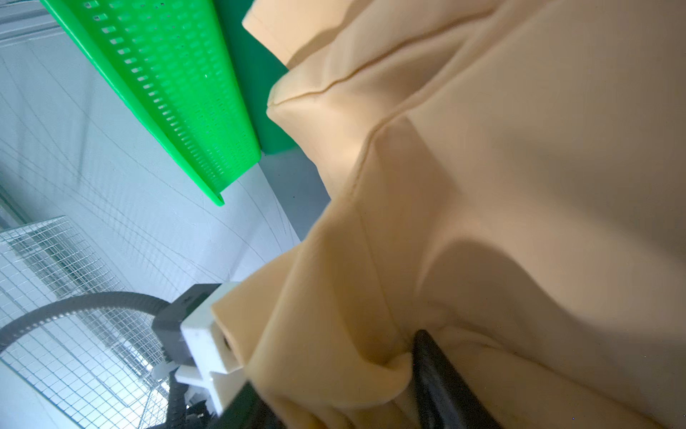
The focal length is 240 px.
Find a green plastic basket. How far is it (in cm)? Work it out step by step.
Pixel: (167, 93)
Opposite edges: (127, 106), (220, 29)
Size in pixels = √((220 − 127)² + (106 − 29)²) = 121 px
Real size ≈ 10.0 cm
Distance = focal length × real size ÷ size in pixels = 240 × 10.0 ÷ 121 = 19.8 cm
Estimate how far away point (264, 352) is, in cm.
6.4
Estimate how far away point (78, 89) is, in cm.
42.0
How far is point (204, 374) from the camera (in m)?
0.115
